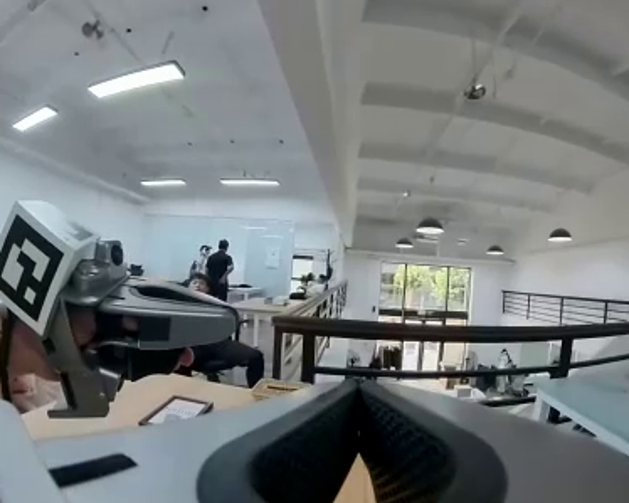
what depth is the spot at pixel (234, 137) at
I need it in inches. Roughly 205.2 in
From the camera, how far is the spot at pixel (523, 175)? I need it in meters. Roughly 4.170 m
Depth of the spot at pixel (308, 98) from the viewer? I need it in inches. Roughly 53.0 in
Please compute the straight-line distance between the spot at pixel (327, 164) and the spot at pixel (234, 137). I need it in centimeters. Roughly 384.8 cm
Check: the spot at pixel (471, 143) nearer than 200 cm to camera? No
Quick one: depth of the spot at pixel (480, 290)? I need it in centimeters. Roughly 626.4 cm
